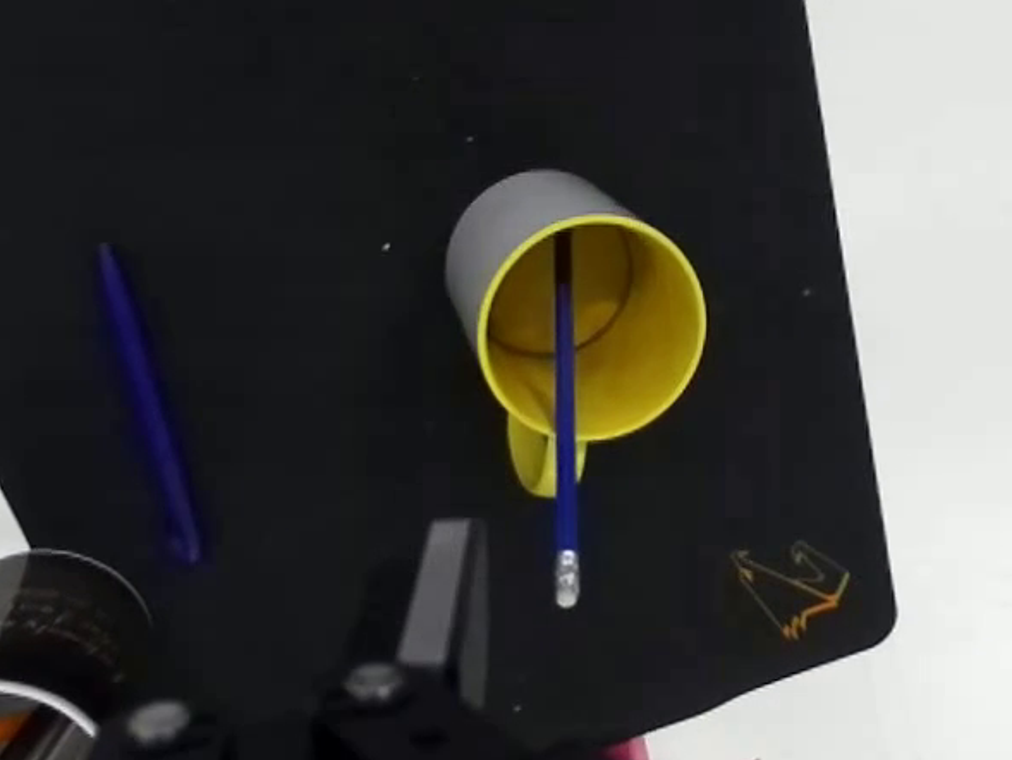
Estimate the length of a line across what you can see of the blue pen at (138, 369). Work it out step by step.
Real size ≈ 13.7 cm
Endpoints: (106, 245), (190, 563)
Size in pixels = sqrt((190 - 106)^2 + (563 - 245)^2) = 329 px
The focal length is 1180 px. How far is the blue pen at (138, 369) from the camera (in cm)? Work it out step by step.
Depth = focal length * real size / size in pixels = 1180 * 13.7 / 329 = 49.1 cm
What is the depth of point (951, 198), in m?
0.52
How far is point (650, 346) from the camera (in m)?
0.45
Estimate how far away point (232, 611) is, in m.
0.52
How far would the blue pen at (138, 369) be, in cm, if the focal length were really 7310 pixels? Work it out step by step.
Depth = focal length * real size / size in pixels = 7310 * 13.7 / 329 = 304.4 cm
